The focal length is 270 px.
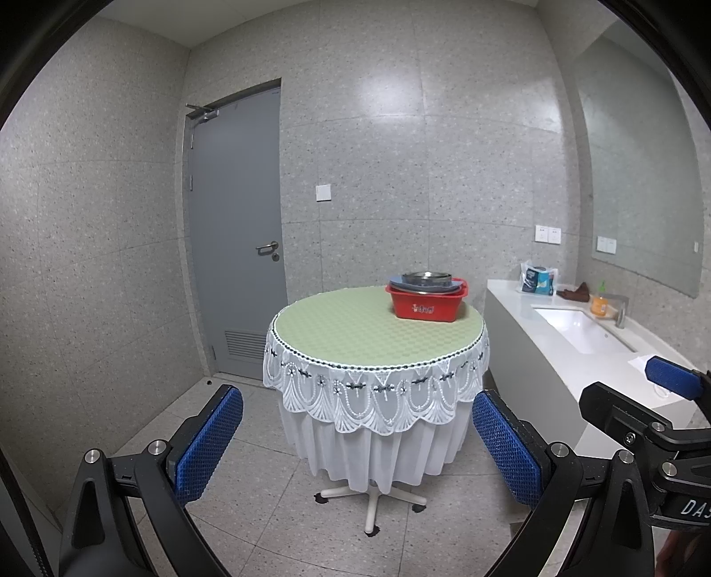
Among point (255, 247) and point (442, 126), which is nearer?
point (442, 126)

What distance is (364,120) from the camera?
1227 millimetres

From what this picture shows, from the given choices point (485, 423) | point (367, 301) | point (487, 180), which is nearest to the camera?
point (485, 423)

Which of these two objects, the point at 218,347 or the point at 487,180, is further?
the point at 218,347

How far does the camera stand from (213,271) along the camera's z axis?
1777mm

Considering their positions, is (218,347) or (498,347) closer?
(498,347)

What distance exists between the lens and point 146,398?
1450mm

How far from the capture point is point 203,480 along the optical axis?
66 mm

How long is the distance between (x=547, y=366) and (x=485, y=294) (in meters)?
0.80

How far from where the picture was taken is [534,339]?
72.8 cm

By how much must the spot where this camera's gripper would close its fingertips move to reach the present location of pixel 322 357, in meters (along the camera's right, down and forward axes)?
(-0.070, 0.063, 0.430)

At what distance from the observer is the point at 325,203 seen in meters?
1.42

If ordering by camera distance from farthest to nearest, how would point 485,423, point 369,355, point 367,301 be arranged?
point 367,301 → point 369,355 → point 485,423

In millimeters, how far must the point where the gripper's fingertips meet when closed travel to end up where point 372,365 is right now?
405

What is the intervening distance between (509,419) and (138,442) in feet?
6.73

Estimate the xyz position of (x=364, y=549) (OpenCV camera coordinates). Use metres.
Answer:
(0.030, 0.972, 0.821)

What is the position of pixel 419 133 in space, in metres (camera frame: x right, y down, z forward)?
(0.317, -0.893, 1.191)

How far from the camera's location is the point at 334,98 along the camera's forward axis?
1212mm

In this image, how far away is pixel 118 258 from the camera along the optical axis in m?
1.22

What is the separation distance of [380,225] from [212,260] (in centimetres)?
118.6

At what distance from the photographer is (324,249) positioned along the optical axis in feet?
4.91

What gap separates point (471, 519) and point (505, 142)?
5.944 feet

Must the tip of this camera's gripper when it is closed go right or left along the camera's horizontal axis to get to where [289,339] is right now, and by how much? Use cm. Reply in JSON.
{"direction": "left", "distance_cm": 15.9}

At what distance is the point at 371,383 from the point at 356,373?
0.03 metres

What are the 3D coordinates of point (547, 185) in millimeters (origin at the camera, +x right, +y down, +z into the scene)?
(995, -649, 1110)

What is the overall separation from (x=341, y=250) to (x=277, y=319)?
0.79m

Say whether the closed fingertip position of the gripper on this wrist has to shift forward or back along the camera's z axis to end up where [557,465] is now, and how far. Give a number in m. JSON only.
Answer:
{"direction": "back", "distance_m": 0.076}
